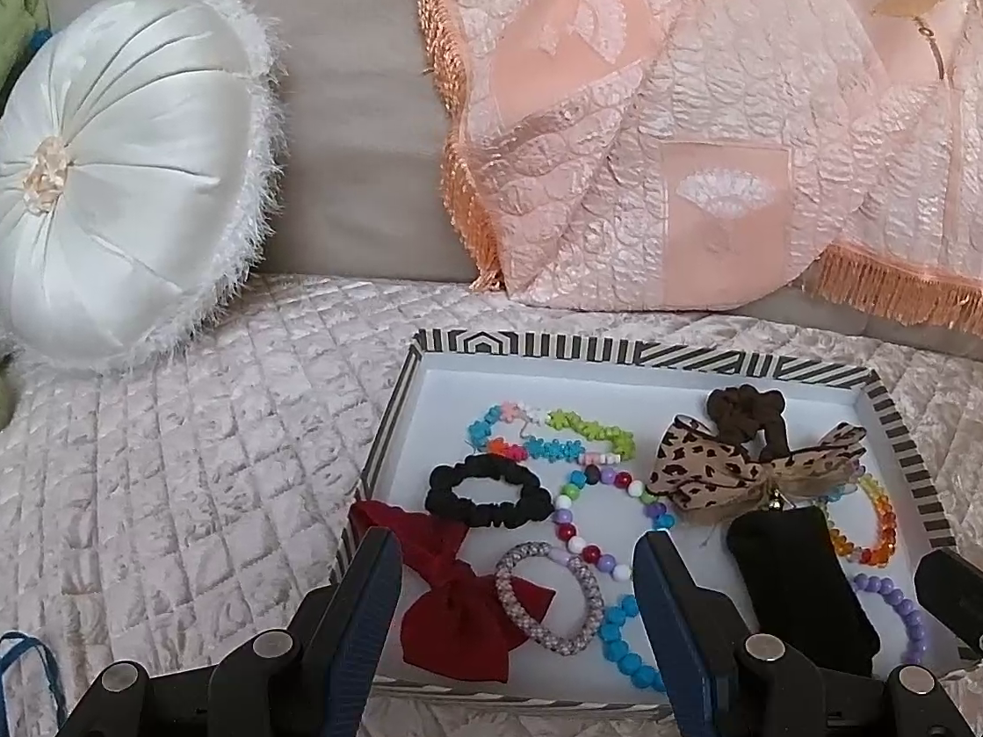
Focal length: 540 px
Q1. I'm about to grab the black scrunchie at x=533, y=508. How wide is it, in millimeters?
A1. 65 millimeters.

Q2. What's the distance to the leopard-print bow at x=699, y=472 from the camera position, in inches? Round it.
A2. 11 inches.

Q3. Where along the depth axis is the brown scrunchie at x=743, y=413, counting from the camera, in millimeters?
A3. 324 millimeters.

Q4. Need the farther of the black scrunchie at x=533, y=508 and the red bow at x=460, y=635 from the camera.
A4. The black scrunchie.

